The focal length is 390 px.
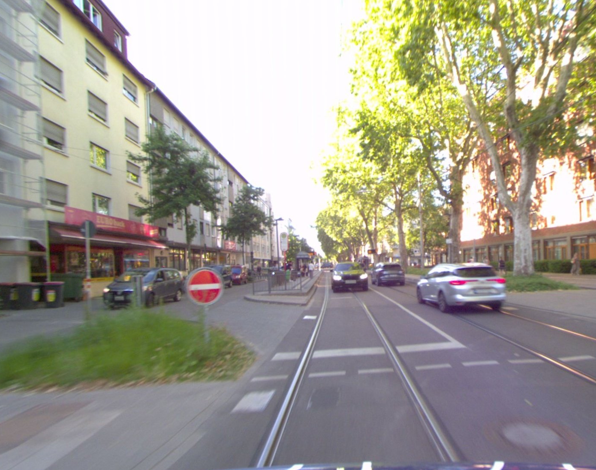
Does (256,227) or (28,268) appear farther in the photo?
(256,227)

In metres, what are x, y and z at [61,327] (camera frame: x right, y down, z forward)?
(-6.94, 2.87, 13.17)

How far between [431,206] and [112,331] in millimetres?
65512

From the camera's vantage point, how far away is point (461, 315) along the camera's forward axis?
10.8m

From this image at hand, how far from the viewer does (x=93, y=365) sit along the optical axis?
657 cm

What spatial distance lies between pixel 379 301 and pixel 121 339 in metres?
10.7

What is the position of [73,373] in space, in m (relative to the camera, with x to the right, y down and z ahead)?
(-3.20, 2.07, 6.30)

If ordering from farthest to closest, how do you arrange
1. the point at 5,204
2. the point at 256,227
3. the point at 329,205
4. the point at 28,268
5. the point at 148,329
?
the point at 329,205
the point at 256,227
the point at 28,268
the point at 5,204
the point at 148,329

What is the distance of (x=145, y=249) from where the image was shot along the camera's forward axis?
29493 mm

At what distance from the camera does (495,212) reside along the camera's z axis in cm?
4390

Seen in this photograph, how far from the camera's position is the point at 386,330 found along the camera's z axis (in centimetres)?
925

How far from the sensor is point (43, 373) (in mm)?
6506

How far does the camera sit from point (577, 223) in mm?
28235

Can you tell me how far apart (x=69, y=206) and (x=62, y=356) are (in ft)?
54.0

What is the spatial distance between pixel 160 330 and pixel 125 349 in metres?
0.97

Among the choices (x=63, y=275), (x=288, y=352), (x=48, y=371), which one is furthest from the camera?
(x=63, y=275)

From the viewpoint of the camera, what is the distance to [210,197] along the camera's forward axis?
2549cm

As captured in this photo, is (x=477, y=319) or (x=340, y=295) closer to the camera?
(x=477, y=319)

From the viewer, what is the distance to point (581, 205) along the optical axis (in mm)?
27945

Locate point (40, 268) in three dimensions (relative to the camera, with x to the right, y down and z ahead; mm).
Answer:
(-11987, 1752, 21356)

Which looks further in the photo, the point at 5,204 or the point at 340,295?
the point at 340,295

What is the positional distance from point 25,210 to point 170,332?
43.2ft

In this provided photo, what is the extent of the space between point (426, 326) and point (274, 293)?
475 inches
